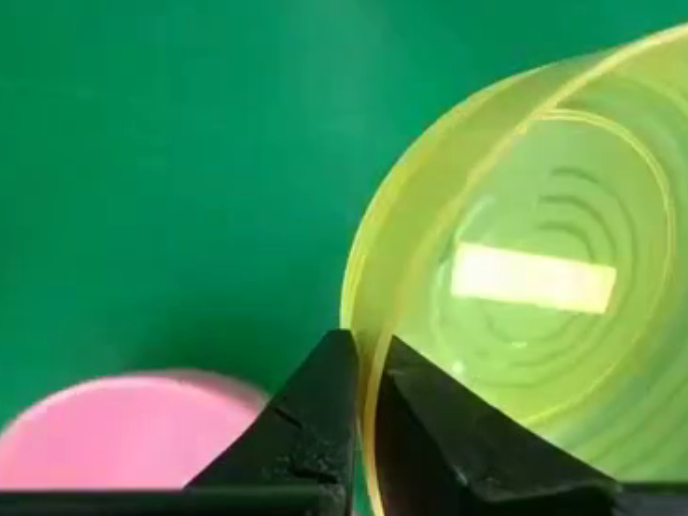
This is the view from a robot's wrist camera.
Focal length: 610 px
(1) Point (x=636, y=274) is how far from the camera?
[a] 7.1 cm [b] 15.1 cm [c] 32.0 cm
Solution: [b]
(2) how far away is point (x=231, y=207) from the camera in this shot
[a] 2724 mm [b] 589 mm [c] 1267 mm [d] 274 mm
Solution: [d]
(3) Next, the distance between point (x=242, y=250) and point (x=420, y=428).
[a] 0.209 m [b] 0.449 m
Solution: [a]
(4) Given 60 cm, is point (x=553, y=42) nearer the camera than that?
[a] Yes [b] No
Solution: [a]
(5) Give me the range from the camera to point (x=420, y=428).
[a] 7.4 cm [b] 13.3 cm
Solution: [a]
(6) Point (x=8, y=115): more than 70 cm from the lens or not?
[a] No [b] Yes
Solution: [a]
